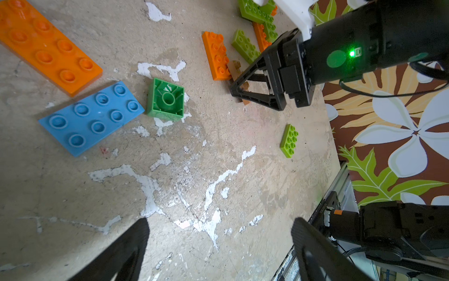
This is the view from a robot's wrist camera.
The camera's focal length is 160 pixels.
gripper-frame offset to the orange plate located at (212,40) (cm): 1.3 left, 10.3 up, 19.8 forward
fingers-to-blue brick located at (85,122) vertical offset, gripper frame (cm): 4.3 up
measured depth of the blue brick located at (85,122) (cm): 12.3
